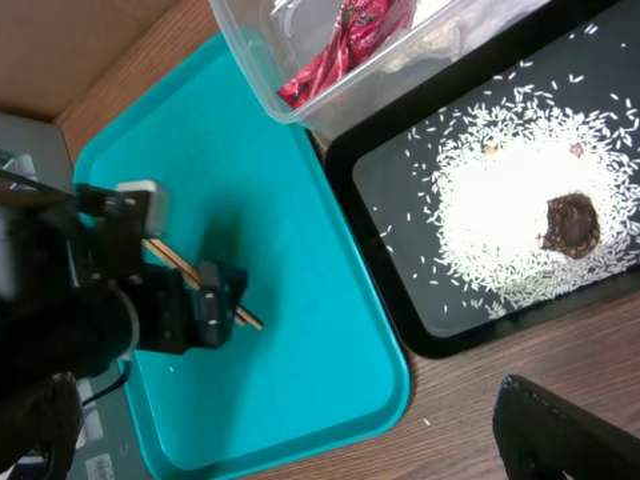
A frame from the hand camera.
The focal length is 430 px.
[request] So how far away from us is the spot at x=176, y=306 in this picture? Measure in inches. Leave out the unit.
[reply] 12.1
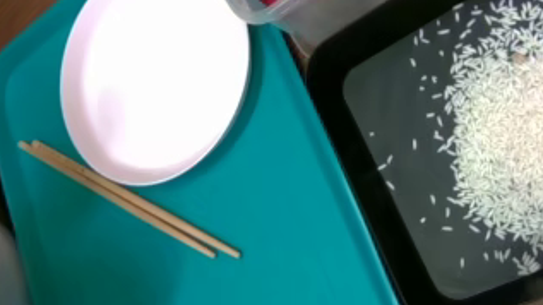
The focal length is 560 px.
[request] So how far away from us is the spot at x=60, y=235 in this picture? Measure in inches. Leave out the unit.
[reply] 19.2
